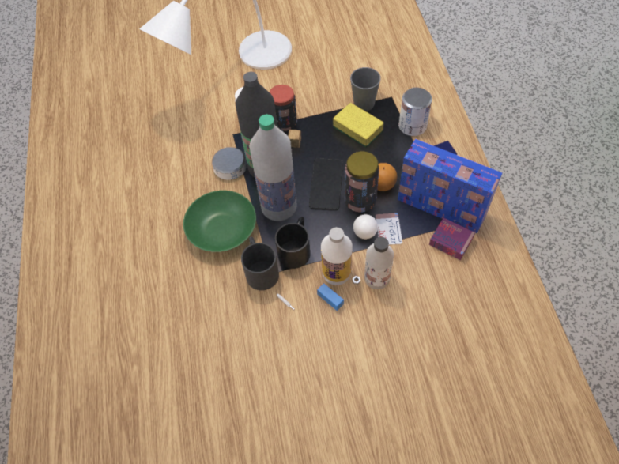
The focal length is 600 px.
Relative to the bottle at <336, 257>, the surface at <247, 175> is further back by 0.27 m.
Measured from the camera, the can at <415, 111> is 1.50 m away.
Comparing how far the bowl at <219, 220> and the surface at <365, 453> are from the camera, the nearer is the surface at <365, 453>.
